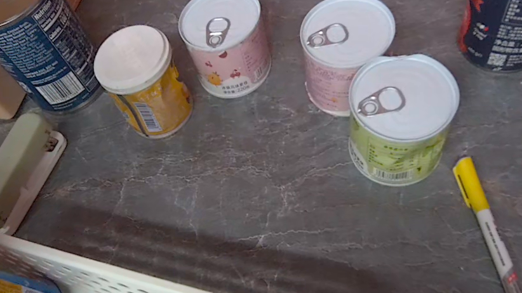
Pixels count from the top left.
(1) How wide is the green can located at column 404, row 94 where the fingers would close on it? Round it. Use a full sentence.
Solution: For the green can located at column 404, row 94, the width is 3 in.
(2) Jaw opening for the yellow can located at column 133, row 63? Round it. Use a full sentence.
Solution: The physical width of the yellow can located at column 133, row 63 comes out to 2 in.
